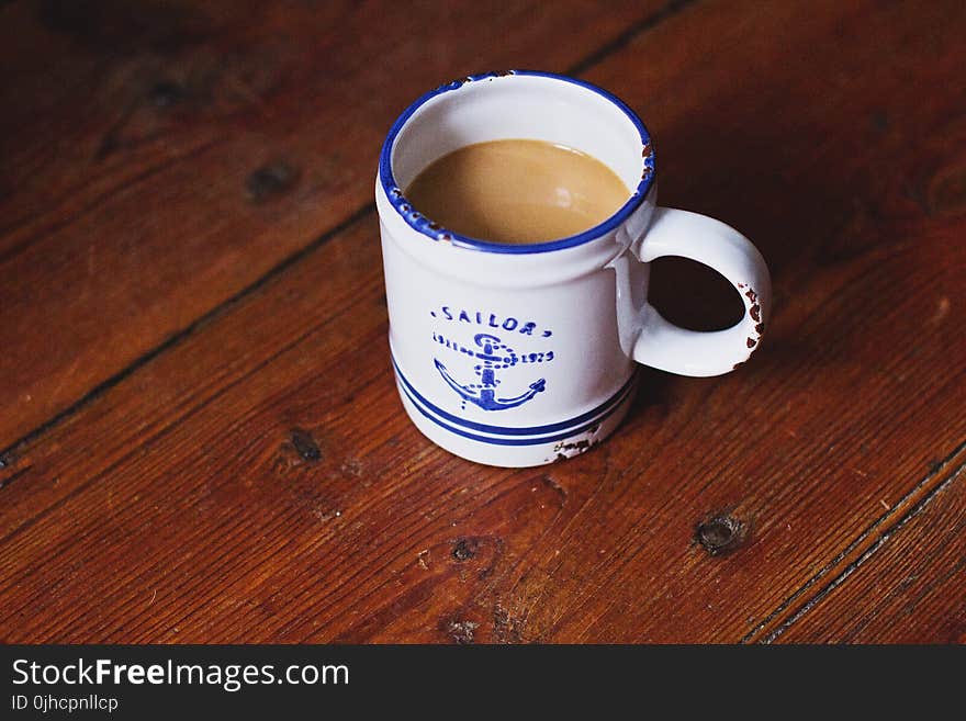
nearer to lens (the point at x=302, y=180 / the mug handle @ x=721, y=260): mug handle @ x=721, y=260
camera depth of the ceramic mug @ x=543, y=297 (centimeters): 61.5
the chipped rim @ x=502, y=248 range from camera (centimeters): 60.4
the chipped rim @ x=502, y=248 distance from the ceramic mug @ x=543, y=297 (centimeters): 2.2
estimated 3D distance, the point at x=69, y=103 to the mug handle @ x=721, y=260 (centimeters): 30.6
